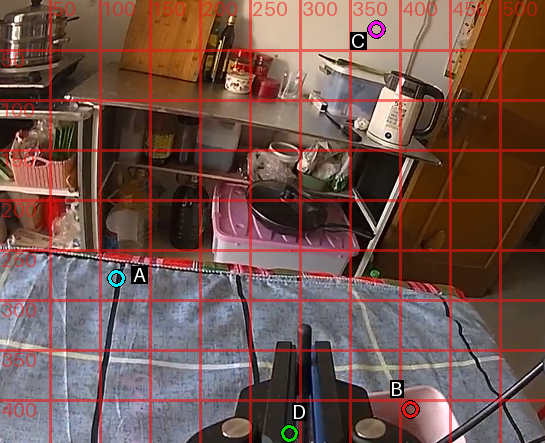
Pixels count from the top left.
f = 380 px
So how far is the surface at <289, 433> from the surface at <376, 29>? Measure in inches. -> 63.7 inches.
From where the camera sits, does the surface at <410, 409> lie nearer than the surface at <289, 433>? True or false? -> False.
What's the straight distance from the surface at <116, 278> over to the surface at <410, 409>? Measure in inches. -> 14.7 inches.
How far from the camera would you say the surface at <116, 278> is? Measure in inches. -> 18.0 inches.
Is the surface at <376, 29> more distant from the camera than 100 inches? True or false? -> False.
